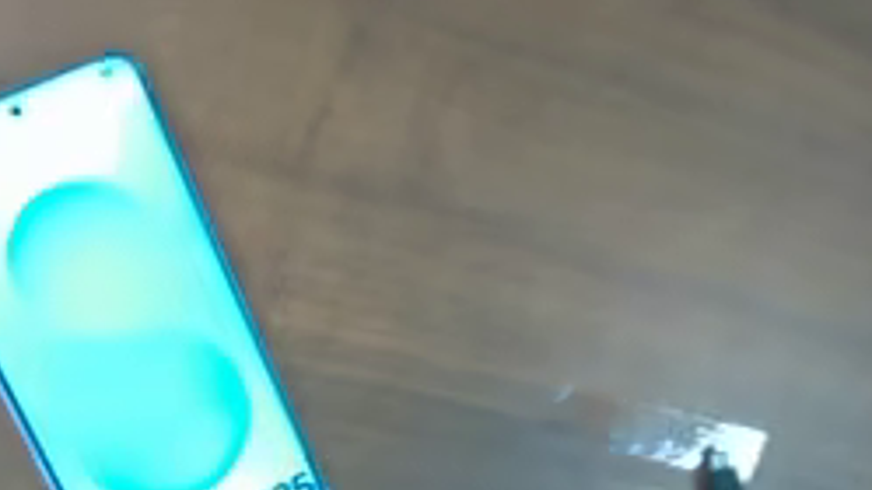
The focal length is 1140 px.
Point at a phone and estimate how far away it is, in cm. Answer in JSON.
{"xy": [47, 187], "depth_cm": 29.7}
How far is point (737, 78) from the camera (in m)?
0.383
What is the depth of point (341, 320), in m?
0.343
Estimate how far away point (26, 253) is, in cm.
29.8
